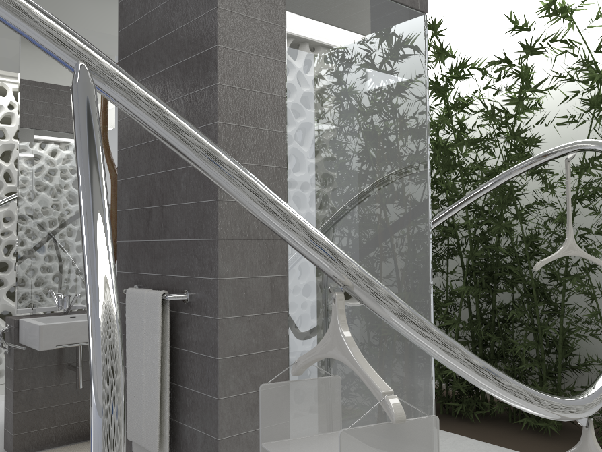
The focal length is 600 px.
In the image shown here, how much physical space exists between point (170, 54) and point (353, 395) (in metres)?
1.54

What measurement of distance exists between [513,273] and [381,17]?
309cm

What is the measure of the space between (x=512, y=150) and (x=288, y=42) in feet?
10.2

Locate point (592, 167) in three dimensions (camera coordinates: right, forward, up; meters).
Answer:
(2.14, 4.43, 0.43)

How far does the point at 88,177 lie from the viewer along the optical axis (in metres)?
0.82

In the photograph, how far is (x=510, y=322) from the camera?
540 cm

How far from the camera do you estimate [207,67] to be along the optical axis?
2085 mm

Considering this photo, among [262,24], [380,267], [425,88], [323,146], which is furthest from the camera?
[425,88]

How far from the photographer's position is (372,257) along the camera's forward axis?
2.54m

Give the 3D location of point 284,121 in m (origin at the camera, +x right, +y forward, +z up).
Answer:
(-0.06, 2.23, 0.39)

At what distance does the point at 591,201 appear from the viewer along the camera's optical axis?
4.70m

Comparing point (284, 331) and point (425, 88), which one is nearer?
point (284, 331)

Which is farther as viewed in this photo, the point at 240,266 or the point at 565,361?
the point at 565,361

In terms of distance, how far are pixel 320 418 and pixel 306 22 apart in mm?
1556

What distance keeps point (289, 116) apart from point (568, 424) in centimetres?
413

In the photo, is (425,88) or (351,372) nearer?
(351,372)

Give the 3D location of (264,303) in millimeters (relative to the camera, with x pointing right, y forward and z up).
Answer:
(-129, 2144, -276)

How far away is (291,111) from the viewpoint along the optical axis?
7.40ft

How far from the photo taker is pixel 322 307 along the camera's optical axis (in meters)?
2.33

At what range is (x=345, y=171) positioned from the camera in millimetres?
2440

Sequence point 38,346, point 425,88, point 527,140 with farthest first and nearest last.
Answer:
point 527,140 > point 38,346 > point 425,88

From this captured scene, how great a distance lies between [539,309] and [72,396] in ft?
12.0

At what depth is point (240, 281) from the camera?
2074mm
